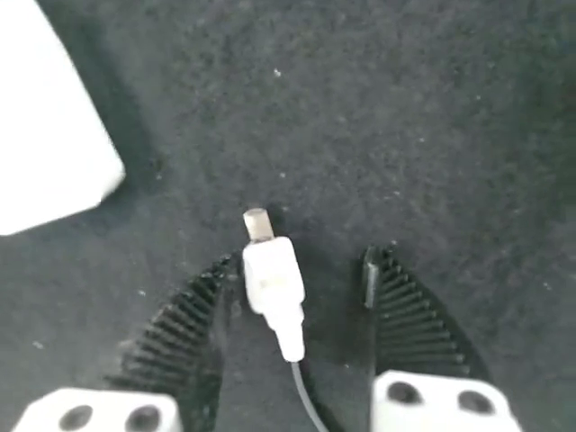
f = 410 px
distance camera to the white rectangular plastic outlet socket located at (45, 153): 10.3 cm
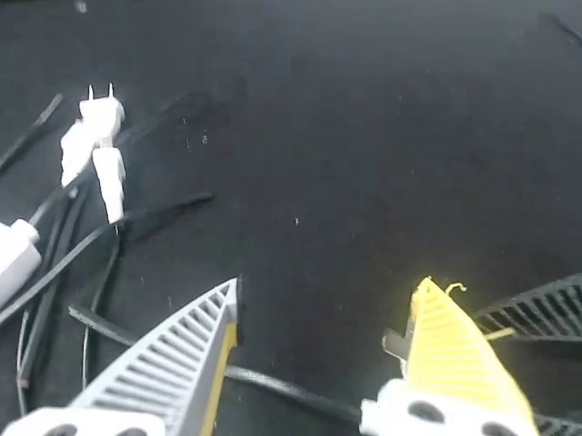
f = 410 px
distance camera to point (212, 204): 23.3 cm
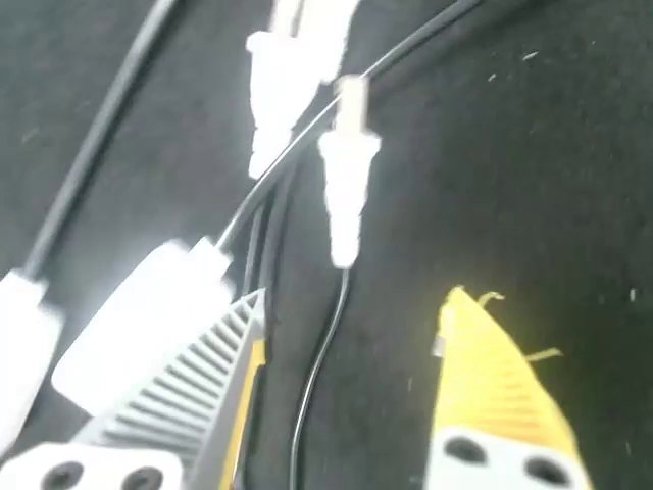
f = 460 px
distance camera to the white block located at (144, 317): 12.8 cm
